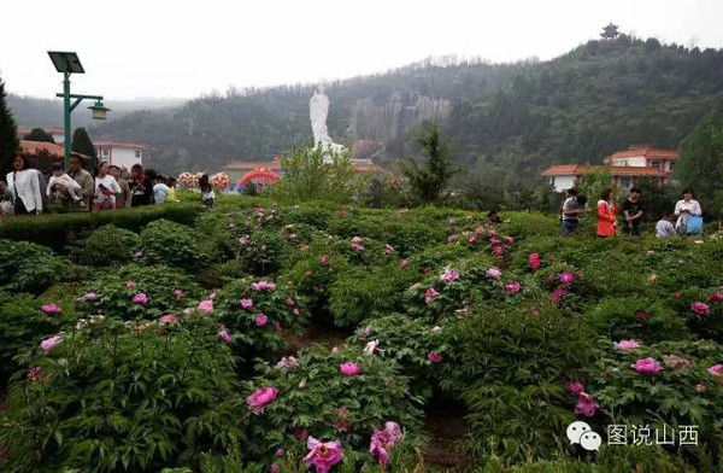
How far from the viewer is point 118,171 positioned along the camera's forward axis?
396 inches

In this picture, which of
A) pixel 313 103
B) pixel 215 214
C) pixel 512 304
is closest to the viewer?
pixel 512 304

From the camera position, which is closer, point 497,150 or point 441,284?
point 441,284

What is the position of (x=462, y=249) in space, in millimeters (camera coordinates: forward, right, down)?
(6742, 1249, 157)

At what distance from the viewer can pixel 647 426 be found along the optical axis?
274 cm

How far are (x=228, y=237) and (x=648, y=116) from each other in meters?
83.7

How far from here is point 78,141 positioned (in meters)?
43.1

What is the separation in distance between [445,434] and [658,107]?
295 ft

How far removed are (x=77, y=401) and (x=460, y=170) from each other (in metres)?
17.6

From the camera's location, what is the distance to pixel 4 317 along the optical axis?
381 centimetres

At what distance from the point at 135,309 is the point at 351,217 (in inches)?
241

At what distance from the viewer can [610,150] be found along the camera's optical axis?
238 ft

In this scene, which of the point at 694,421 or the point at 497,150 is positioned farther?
the point at 497,150

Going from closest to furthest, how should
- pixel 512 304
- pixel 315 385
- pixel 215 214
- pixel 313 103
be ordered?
pixel 315 385
pixel 512 304
pixel 215 214
pixel 313 103

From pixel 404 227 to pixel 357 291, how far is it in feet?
13.0

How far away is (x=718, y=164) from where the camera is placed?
46094mm

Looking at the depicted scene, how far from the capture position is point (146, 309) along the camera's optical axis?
177 inches

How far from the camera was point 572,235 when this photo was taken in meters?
8.42

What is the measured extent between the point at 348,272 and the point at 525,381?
110 inches

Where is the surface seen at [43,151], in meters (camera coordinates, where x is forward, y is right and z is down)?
(31.38, -18.35, -4.91)

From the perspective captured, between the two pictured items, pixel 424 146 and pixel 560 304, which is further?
pixel 424 146

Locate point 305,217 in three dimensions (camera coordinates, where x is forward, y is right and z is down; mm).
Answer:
(10344, -1067, -356)

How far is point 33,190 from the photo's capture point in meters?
7.98
